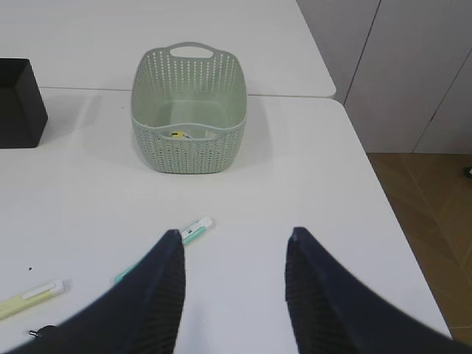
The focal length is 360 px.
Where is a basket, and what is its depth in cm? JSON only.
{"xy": [189, 101], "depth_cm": 62.9}
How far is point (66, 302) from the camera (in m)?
0.367
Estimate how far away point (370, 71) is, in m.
1.345
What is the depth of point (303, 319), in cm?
9.8
